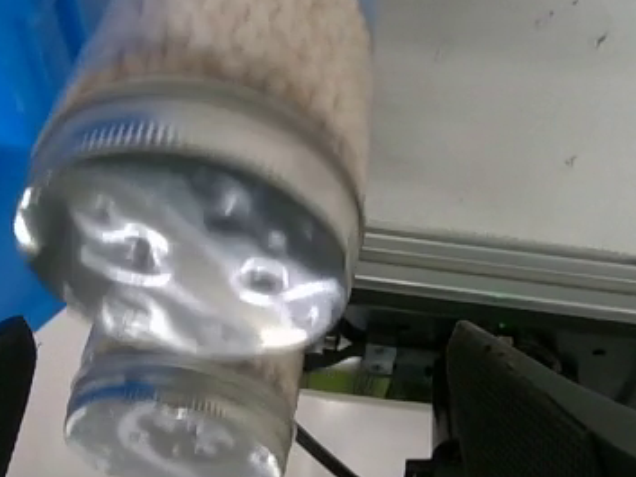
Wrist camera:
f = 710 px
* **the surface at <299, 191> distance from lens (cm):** 11
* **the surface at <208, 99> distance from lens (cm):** 10
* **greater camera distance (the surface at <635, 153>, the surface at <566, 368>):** surface at <566, 368>
